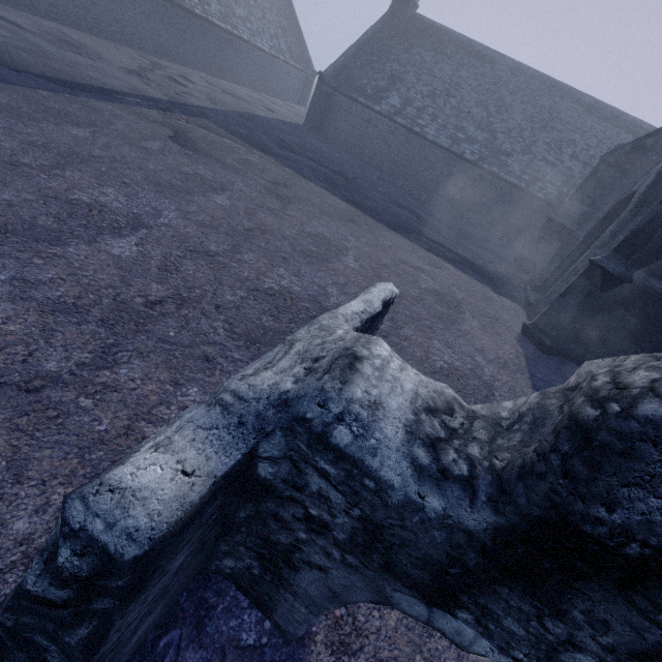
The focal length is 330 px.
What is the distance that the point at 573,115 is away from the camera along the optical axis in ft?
70.7

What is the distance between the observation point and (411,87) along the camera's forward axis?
72.0 ft

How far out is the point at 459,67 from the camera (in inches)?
882

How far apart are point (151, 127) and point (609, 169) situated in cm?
1583

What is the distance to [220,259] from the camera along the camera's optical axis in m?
5.68

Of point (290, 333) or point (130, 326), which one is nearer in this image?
point (130, 326)

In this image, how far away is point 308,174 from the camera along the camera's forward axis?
12984 mm

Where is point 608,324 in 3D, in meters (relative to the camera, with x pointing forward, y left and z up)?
(8.25, -6.92, 0.17)

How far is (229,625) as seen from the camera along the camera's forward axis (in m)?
2.23

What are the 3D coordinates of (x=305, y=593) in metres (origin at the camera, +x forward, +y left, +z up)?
(1.96, 0.15, -1.55)

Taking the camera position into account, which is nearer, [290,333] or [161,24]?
[290,333]

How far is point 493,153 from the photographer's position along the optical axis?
20516 mm

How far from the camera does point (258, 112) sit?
1972cm

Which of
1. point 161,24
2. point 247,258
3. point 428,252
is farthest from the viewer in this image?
point 161,24

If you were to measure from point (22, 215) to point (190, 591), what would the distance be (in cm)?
513

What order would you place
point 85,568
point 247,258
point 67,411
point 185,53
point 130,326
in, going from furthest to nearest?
point 185,53
point 247,258
point 130,326
point 67,411
point 85,568

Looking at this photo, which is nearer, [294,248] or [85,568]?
[85,568]

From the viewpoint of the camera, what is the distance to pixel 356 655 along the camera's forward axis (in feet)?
7.82

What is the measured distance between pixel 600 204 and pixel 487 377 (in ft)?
36.1

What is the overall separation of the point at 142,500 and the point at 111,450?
6.84ft

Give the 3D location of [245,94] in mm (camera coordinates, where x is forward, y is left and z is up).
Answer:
(23547, 6071, 16814)

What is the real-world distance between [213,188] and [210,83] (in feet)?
60.2

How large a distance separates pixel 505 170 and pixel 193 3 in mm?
21962
